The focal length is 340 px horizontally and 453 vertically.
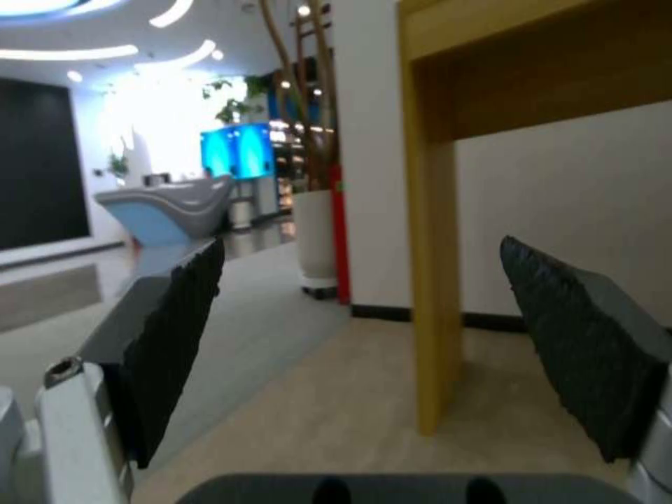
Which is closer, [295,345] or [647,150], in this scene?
[647,150]

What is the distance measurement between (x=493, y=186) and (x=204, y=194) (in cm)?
463.3

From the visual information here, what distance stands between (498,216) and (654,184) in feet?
1.447

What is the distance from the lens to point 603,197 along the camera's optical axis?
1.091 meters

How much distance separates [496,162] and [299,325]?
39.74 inches

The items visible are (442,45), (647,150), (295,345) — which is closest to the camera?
(442,45)

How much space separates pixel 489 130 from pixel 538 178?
1.051ft

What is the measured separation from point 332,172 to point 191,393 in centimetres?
104.4

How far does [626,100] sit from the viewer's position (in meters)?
0.819

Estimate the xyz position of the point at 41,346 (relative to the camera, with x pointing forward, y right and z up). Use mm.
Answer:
(1774, -1588, -383)

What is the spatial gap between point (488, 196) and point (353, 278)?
0.651 m

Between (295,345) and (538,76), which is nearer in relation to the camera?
(538,76)

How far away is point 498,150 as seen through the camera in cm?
124.0

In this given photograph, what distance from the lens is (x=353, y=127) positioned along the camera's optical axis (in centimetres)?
152.1

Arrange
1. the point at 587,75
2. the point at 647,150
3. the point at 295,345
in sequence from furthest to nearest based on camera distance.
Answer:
the point at 295,345, the point at 647,150, the point at 587,75

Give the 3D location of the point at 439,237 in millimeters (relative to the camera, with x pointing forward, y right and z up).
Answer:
(888, 269, 26)

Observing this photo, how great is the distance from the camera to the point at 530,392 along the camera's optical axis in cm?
91.5

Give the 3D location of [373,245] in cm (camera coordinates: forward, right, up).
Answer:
(153.0, 16.0, 1.9)

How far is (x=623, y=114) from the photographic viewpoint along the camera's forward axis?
1.040 meters

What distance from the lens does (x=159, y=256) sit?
4217 mm

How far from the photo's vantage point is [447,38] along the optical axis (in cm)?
68.1

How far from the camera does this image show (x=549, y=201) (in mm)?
1171

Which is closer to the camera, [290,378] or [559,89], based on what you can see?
[559,89]
